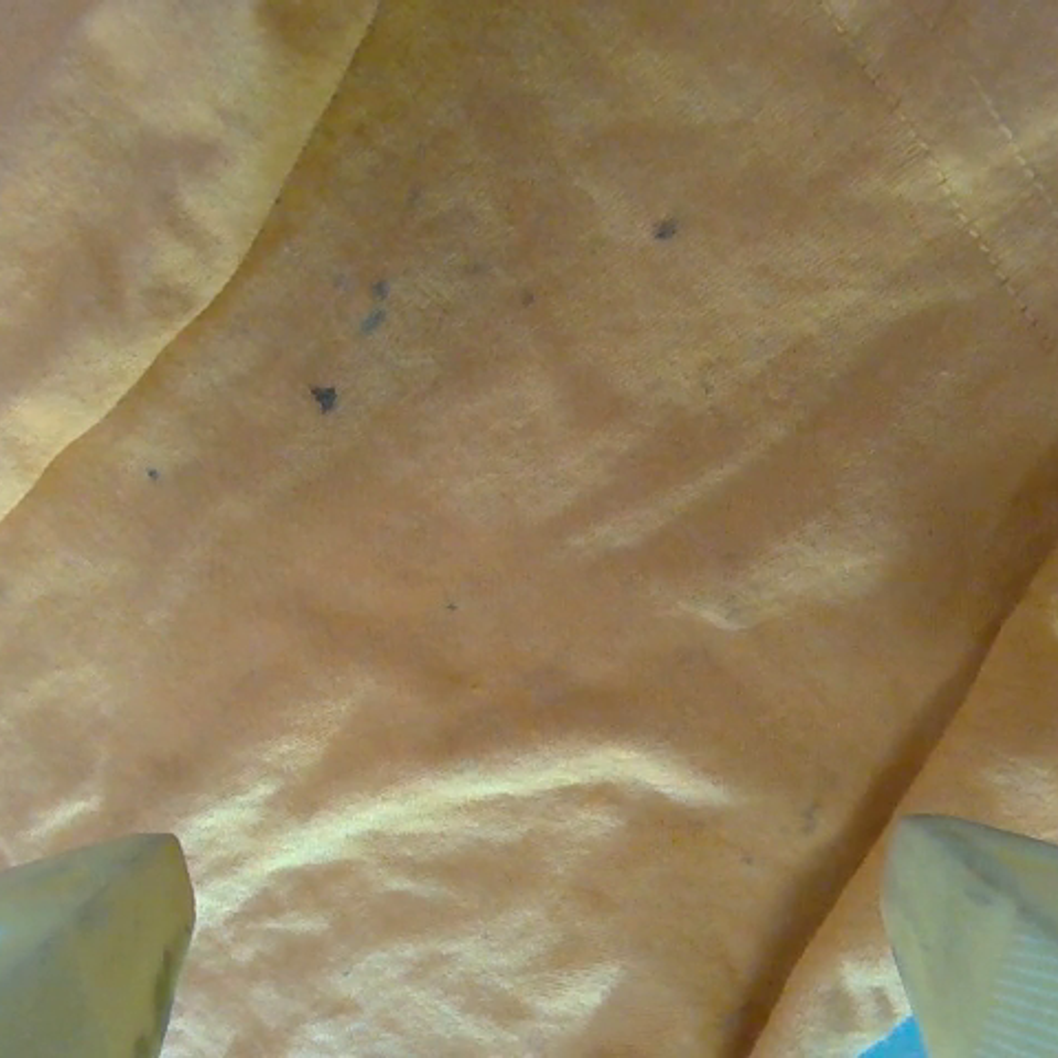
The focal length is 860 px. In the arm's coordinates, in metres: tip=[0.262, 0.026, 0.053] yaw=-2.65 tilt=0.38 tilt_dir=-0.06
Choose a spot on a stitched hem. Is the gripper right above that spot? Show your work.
Stitched hem: pixel (1010, 232)
Where the gripper would land: (621, 705)
Offset right in the picture ~ 0.047 m
Offset up in the picture ~ 0.067 m
Picture right, in the arm's axes = (cos(yaw), sin(yaw)) = (cos(-2.65), sin(-2.65)) = (-0.882, -0.472)
Picture up, in the arm's axes = (-sin(yaw), cos(yaw)) = (0.472, -0.882)
Move = offset right * picture right + offset up * picture up = 0.047 * (-0.882, -0.472) + 0.067 * (0.472, -0.882) = (-0.010, -0.081) m
New position = tip + move = (0.262, 0.026) + (-0.010, -0.081) = (0.252, -0.055) m
Length of the move = sqrt((-0.010)**2 + (-0.081)**2) = 0.082 m
Lined up (within 0.02 m)? 0.082 >= 0.02, so no
